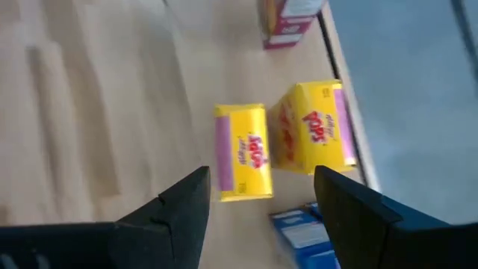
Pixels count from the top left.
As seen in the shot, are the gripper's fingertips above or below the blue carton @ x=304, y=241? above
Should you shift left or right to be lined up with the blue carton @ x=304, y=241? right
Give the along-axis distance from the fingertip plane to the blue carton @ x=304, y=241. 55 mm
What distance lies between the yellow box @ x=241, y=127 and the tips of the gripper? 69 mm
